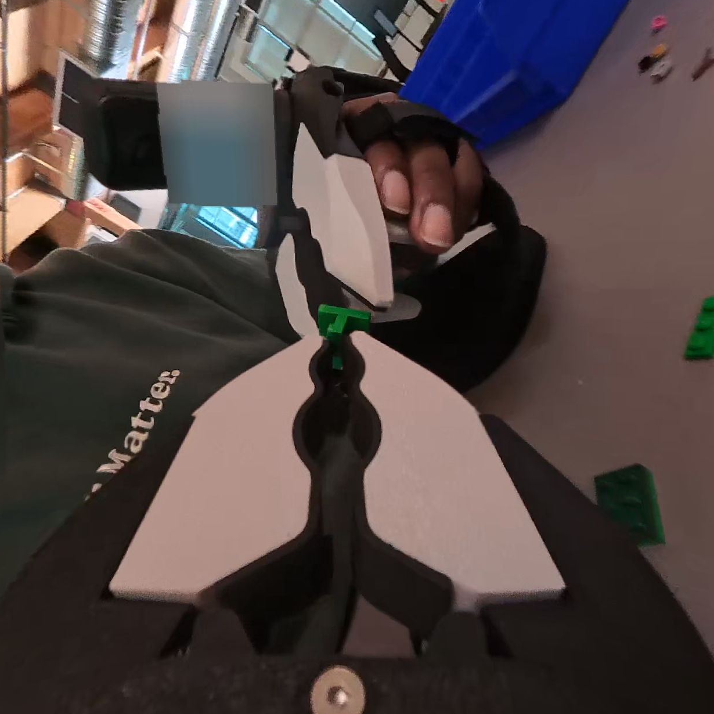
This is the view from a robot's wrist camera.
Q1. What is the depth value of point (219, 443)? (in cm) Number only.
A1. 8.7

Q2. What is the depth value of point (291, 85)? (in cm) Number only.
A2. 20.7

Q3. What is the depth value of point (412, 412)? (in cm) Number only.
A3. 9.7

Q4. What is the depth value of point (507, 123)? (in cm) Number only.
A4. 44.2

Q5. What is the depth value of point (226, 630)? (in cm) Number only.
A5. 5.7

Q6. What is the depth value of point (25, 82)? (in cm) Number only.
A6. 387.5

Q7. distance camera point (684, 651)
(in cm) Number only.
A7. 5.8

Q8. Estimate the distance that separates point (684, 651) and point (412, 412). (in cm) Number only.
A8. 5.4

